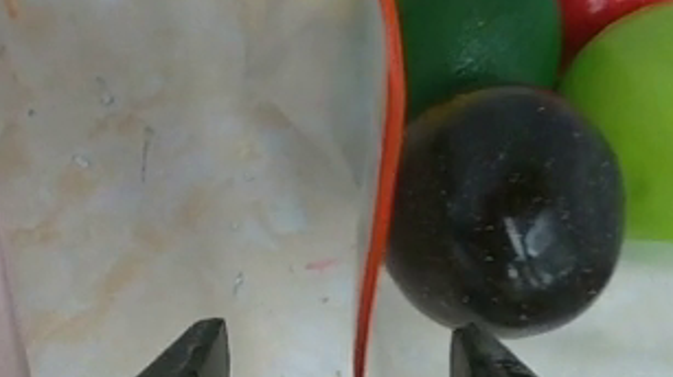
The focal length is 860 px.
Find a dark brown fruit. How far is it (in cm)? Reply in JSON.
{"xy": [507, 207], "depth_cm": 19.1}
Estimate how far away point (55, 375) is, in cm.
28.9
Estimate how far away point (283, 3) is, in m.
0.309
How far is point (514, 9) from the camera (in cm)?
23.6
